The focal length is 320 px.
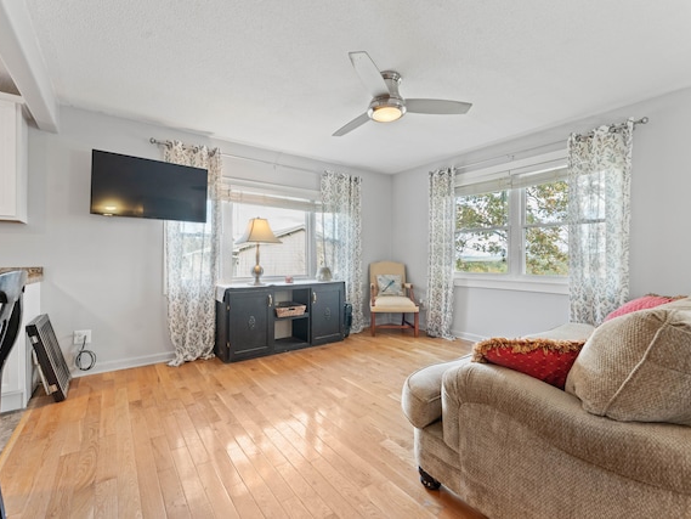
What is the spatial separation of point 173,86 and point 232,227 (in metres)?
1.54

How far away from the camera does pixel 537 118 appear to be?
3.15 m

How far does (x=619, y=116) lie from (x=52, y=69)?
4.59 meters

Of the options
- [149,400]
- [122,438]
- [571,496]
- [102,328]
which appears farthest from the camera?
[102,328]

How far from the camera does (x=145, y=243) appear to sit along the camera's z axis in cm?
306

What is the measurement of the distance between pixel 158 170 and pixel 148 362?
1866mm

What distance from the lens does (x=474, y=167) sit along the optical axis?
4.05 metres

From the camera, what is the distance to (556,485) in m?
1.06

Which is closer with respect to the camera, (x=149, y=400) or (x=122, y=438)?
(x=122, y=438)

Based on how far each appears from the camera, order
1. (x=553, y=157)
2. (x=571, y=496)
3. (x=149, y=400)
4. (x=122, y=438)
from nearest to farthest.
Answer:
(x=571, y=496), (x=122, y=438), (x=149, y=400), (x=553, y=157)

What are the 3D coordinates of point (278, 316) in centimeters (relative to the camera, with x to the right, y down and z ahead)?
(-76, 64, 358)

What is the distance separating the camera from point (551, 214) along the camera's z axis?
3490 mm

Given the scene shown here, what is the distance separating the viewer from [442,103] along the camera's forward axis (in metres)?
2.29

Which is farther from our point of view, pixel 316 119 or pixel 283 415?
pixel 316 119

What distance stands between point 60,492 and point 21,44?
2218 mm

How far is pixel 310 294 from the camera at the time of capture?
12.5 ft

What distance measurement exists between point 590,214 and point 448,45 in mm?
2134

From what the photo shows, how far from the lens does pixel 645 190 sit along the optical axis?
113 inches

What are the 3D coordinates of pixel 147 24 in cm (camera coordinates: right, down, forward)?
(-114, -135, 179)

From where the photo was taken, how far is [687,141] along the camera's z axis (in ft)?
8.78

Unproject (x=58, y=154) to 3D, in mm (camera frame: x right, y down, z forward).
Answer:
(-2477, -901, 2648)

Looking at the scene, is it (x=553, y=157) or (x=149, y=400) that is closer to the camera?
(x=149, y=400)

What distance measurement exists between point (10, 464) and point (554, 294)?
433cm
